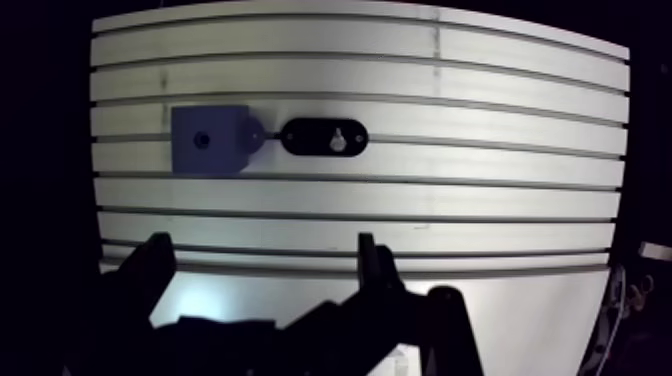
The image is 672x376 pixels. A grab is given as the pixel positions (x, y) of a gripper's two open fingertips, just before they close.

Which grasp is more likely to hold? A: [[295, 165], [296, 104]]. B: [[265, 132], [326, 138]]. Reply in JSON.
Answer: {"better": "A", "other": "finger_hits_object"}

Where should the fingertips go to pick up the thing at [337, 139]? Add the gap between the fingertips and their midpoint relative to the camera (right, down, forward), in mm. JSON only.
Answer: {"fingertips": [[309, 172], [311, 101]], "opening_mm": 87, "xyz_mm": [-26, -74, 460]}

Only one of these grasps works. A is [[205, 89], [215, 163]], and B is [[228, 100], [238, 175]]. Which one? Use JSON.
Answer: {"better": "B", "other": "finger_hits_object"}

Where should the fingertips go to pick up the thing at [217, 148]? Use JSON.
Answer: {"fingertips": [[218, 99], [219, 176]]}

